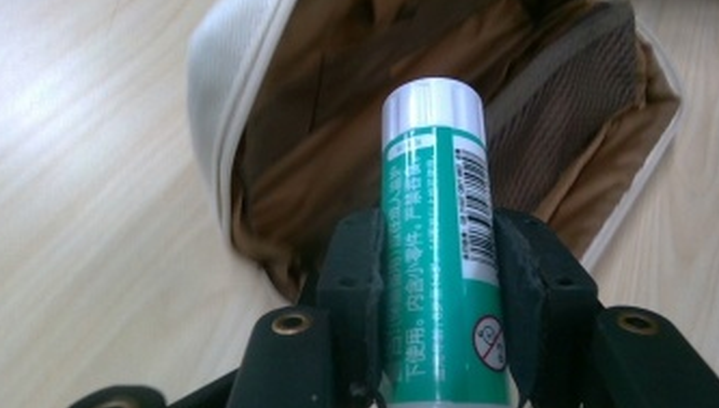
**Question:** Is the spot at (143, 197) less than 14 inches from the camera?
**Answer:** yes

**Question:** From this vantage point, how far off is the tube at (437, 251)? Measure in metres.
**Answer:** 0.090 metres or so.

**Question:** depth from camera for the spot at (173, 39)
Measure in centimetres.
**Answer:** It's 27.5 centimetres away.

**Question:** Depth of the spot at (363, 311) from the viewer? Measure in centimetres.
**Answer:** Around 7.4 centimetres.

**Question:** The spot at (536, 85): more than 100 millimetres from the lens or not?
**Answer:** yes

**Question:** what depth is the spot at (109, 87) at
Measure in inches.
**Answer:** The depth is 10.0 inches.

